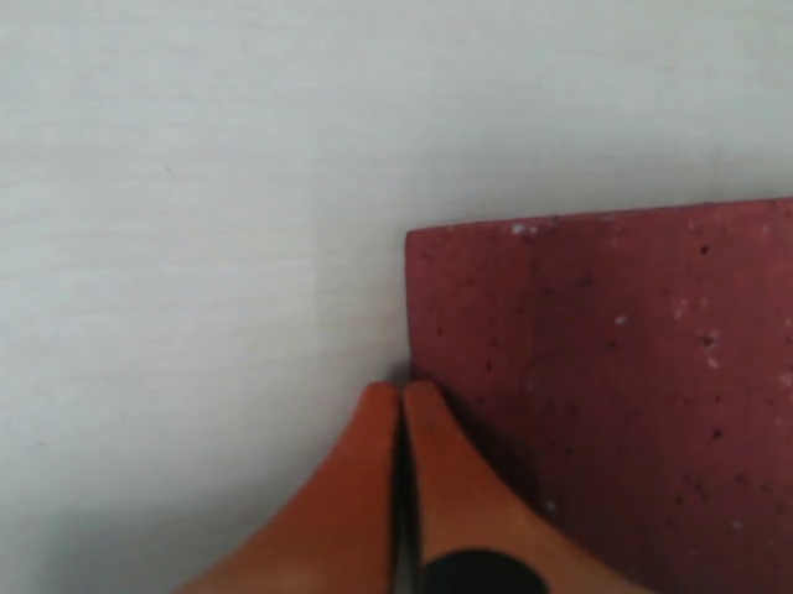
Teleop question: on the wrist feed, do I drive up or down to aim at the loose brick @ (620, 396)? Answer: Up.
Which side would I find the loose brick @ (620, 396) on relative to my fingers, left or right? Answer: Right.
Estimate depth: the loose brick @ (620, 396). I need it in centimetres. Answer: 9.1cm.
